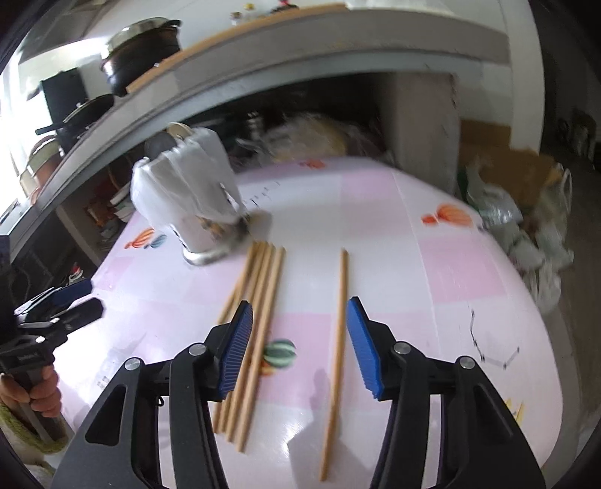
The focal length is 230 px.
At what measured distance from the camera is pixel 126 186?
2.512 feet

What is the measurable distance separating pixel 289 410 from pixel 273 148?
1.770 ft

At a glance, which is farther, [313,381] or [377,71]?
[377,71]

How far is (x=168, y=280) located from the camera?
0.309 metres

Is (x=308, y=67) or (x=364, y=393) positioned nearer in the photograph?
(x=364, y=393)

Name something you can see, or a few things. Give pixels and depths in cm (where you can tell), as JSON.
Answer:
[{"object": "pink patterned table", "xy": [431, 263], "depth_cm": 22.5}, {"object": "cardboard box", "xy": [518, 187]}, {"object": "concrete counter", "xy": [300, 63], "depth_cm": 29.2}, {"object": "single chopstick", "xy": [339, 343], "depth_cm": 18.7}]

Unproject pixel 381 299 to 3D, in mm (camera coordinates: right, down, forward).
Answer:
(82, 50, 212)

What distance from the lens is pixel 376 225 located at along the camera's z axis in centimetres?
29.0

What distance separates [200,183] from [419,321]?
0.901ft

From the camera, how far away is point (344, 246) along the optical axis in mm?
276

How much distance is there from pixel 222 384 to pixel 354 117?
85.9 centimetres

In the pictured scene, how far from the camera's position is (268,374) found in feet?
0.599

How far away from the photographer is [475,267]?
203 mm

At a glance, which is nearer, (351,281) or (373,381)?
(373,381)

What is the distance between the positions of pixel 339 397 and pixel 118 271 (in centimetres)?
45.8

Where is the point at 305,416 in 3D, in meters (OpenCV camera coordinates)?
(0.006, 0.133, 0.148)

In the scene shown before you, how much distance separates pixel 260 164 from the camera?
602 millimetres

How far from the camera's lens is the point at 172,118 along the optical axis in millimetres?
379
